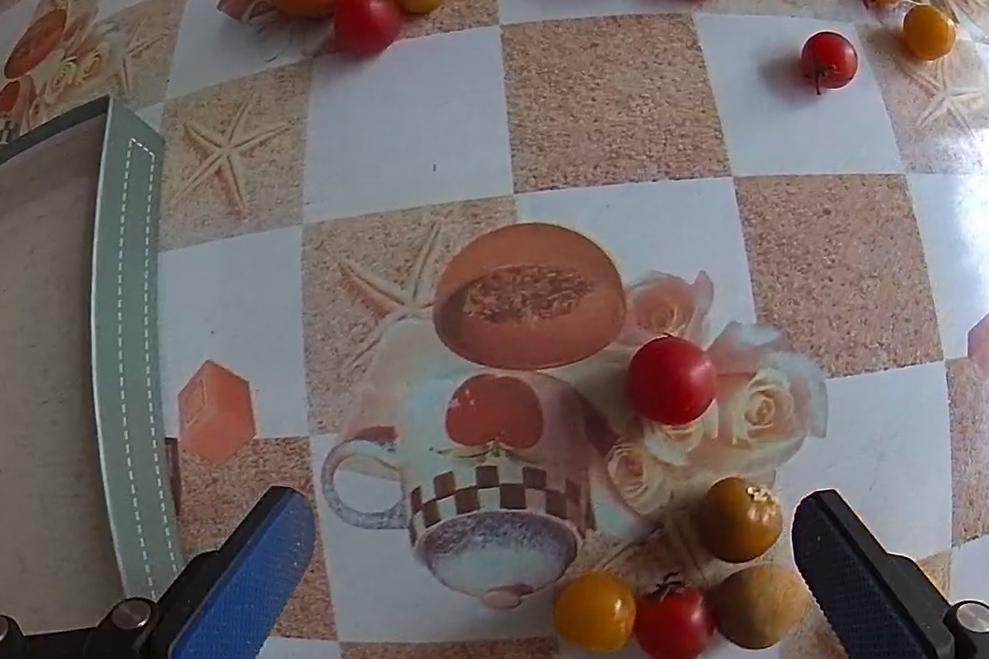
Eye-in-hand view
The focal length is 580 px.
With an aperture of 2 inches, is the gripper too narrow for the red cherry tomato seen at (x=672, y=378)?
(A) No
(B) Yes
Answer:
(A)
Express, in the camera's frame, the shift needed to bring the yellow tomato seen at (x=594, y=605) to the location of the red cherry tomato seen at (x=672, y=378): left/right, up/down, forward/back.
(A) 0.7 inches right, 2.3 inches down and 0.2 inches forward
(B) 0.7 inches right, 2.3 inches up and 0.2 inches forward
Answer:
(B)
